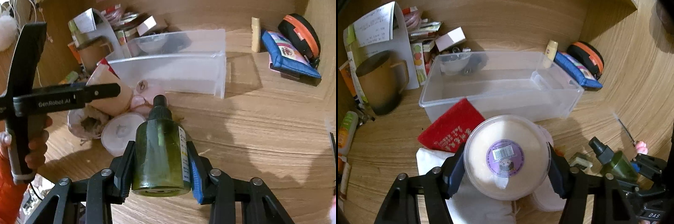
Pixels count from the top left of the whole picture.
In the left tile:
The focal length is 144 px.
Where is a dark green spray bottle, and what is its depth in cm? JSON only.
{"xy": [159, 141], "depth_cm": 9.3}
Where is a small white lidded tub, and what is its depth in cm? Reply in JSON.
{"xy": [122, 132], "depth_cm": 17.6}
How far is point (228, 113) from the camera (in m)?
0.193
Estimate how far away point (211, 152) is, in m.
0.156
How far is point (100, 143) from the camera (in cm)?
20.8
